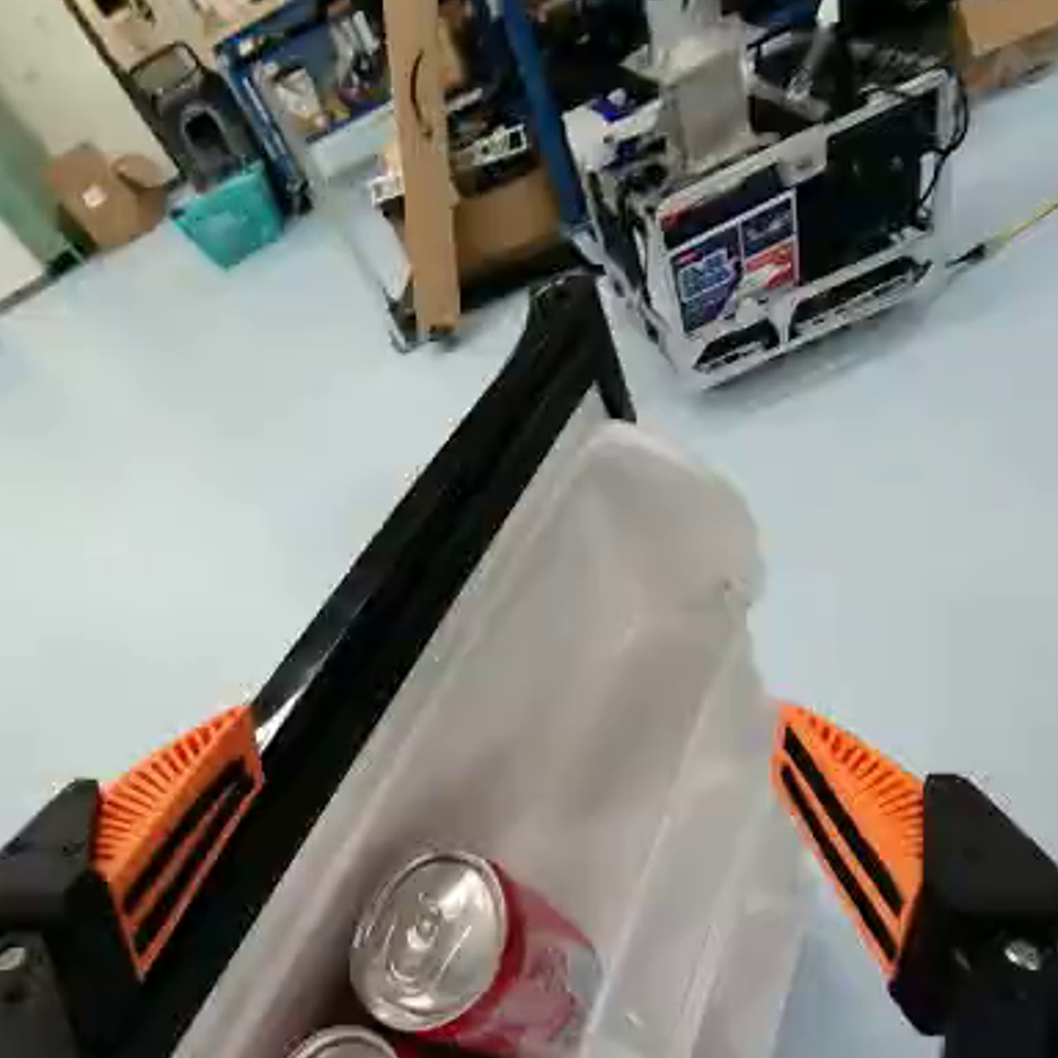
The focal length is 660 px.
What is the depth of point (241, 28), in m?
3.49
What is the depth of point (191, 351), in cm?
306.9
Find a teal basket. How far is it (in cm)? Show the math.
Pixel: (235, 219)
Edges: (194, 239), (273, 200)
Size in pixels = √((273 − 194)² + (239 − 200)²) = 88 px
True size ≈ 48.6 cm
Distance = focal length × true size / size in pixels = 660 × 48.6 / 88 = 364.5 cm
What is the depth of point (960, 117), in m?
1.13
